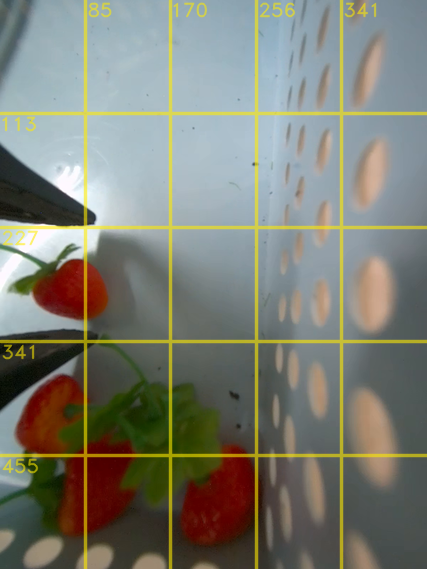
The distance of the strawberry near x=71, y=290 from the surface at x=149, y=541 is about 3 in.
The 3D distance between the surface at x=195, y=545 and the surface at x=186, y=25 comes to 9 in.
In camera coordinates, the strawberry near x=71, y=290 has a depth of 4 in.
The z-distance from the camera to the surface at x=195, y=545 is 3 in.
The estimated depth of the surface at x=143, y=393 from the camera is 4 in.
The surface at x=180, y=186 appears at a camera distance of 4 in.
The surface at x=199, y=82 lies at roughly 4 in from the camera.
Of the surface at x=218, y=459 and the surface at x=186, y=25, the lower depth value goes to the surface at x=218, y=459.
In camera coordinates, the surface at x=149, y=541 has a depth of 3 in.
